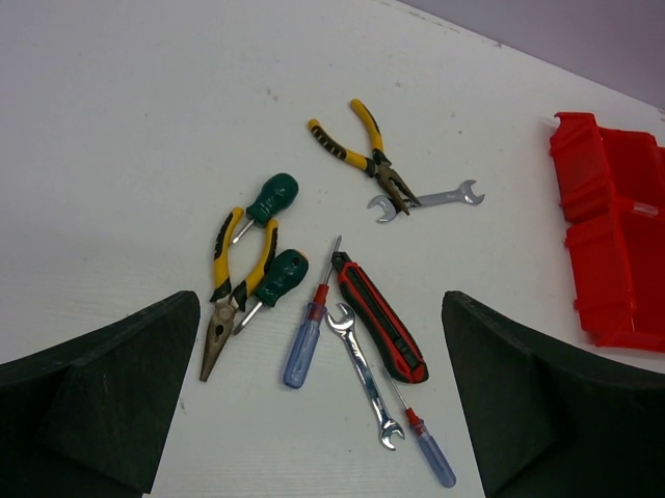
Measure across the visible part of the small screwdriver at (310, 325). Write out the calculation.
True size: about 12.7 cm
Edges: (291, 386), (331, 264)
Size in pixels = sqrt((331 - 291)^2 + (386 - 264)^2) = 128 px
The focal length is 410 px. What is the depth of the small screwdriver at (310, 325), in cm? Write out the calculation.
Distance from the camera = focal length * true size / size in pixels = 410 * 12.7 / 128 = 40.7 cm
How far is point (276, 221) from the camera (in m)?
0.409
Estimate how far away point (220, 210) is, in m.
0.401
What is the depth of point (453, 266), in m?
0.481
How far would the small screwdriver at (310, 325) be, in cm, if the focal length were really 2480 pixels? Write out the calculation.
Distance from the camera = focal length * true size / size in pixels = 2480 * 12.7 / 128 = 246.1 cm
